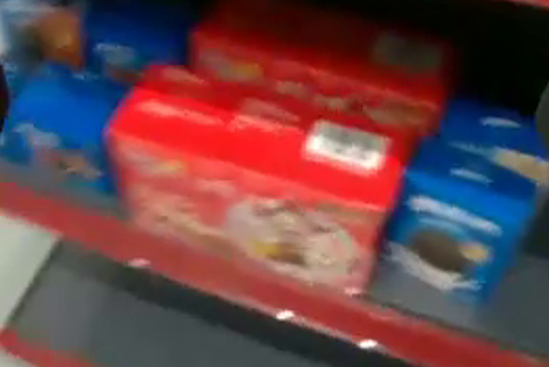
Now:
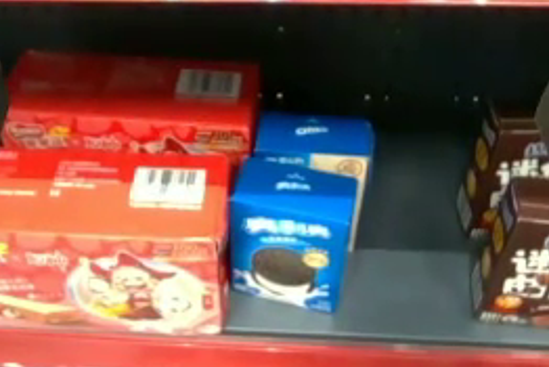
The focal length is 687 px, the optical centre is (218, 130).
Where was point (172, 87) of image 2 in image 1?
[370, 49]
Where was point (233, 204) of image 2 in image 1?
[405, 179]
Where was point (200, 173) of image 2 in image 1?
[378, 140]
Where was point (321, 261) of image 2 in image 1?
[479, 255]
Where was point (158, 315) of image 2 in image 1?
[303, 263]
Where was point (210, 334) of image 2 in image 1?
[346, 293]
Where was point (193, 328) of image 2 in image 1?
[334, 284]
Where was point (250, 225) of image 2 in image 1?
[415, 203]
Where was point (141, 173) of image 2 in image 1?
[321, 127]
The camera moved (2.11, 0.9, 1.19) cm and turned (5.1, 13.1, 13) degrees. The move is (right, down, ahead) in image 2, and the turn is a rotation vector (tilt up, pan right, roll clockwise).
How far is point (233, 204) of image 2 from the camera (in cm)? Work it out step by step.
Same point in image 1: (405, 179)
Lens distortion: small
Without the rotation = (405, 179) rotated by (-5.1, -13.1, -13) degrees = (258, 213)
Shift in x = 258 - 233 = 25 px
Pixels from centre = 258 - 218 = 40 px
Depth = (focal length * move right - pixels from centre * move ahead) / shift = (687 * 2.11 - 40 * 1.19) / 25 = (1449.57 - 47.6) / 25 = 1401.97 / 25 = 56.1 cm
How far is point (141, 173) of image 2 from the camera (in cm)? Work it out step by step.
Same point in image 1: (321, 127)
Lens distortion: small
Without the rotation = (321, 127) rotated by (-5.1, -13.1, -13) degrees = (168, 183)
Shift in x = 168 - 141 = 27 px
Pixels from centre = 168 - 218 = -50 px
Depth = (focal length * move right - pixels from centre * move ahead) / shift = (687 * 2.11 - (-50) * 1.19) / 27 = (1449.57 - (-59.5)) / 27 = 1509.07 / 27 = 55.9 cm
